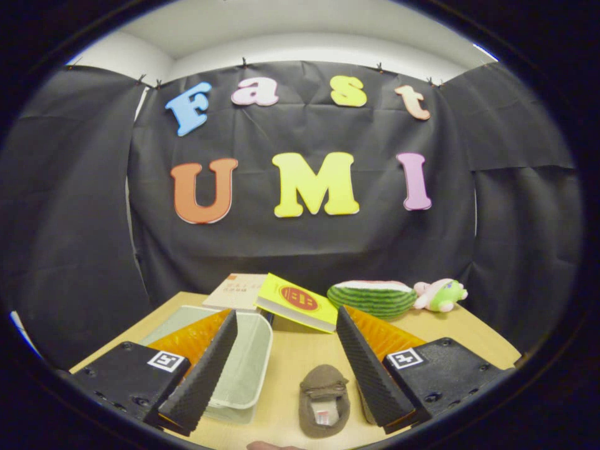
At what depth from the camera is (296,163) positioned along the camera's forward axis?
817 millimetres

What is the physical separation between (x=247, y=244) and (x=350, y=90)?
3.254ft

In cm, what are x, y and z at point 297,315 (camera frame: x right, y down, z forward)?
(-0.4, 27.0, 48.9)

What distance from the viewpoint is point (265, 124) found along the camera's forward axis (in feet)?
2.620

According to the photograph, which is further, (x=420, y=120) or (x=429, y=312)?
(x=420, y=120)

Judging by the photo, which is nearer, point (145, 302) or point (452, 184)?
point (145, 302)

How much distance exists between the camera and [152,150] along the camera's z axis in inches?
30.09

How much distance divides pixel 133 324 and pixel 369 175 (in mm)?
1347

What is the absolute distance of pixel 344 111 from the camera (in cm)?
80.8

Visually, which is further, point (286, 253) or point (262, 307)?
point (286, 253)

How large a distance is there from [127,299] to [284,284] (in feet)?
2.502

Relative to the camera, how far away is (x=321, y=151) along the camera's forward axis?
821 mm

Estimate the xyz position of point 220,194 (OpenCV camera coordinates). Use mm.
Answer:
(-327, -151, 802)

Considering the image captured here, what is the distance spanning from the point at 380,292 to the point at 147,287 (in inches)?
41.03

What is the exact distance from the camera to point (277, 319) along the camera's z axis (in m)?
0.583

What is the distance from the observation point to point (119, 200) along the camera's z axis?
67.6 centimetres

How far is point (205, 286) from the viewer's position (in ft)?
2.638
